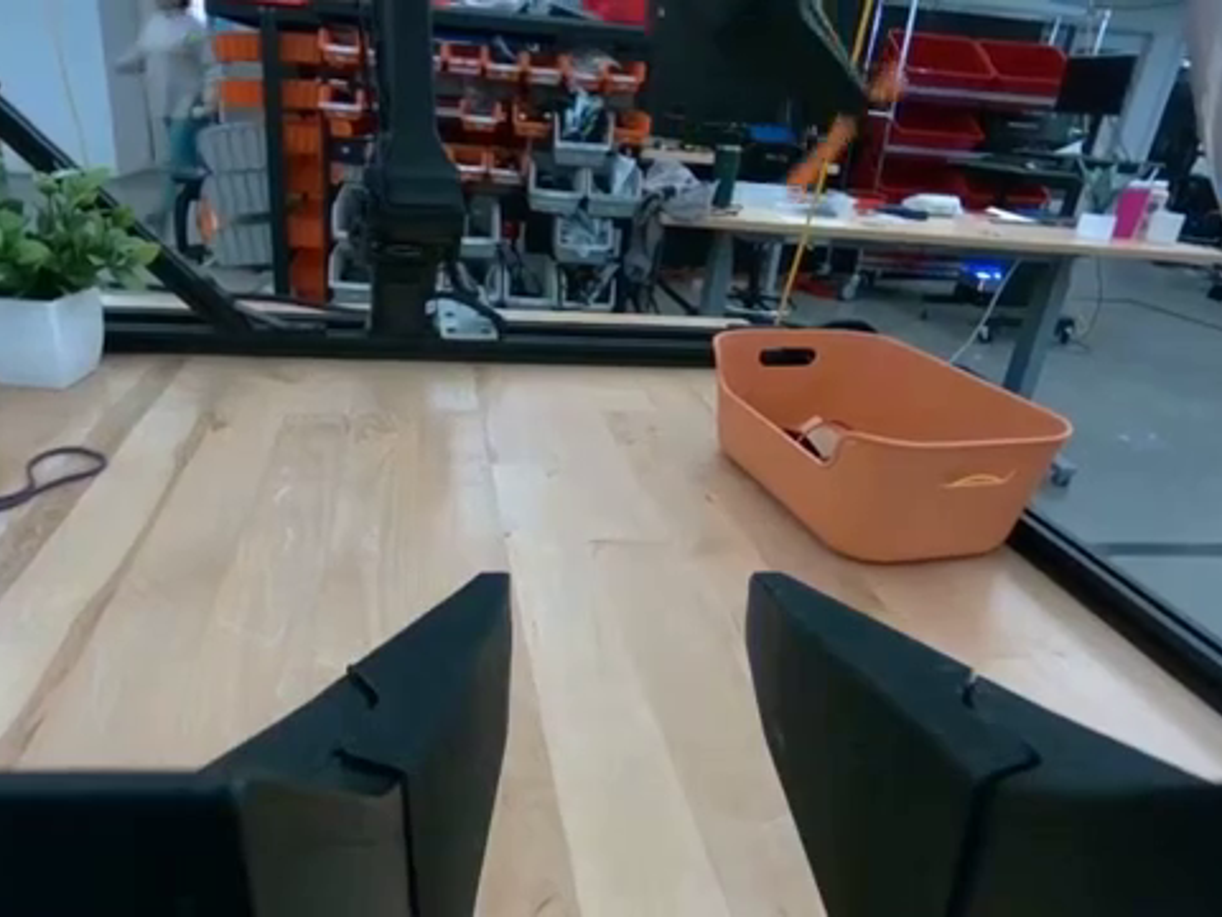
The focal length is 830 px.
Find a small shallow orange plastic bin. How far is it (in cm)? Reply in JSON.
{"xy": [907, 421], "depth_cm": 56.9}
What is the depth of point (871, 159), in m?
4.465
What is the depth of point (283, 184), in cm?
231.1
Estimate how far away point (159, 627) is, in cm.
35.6
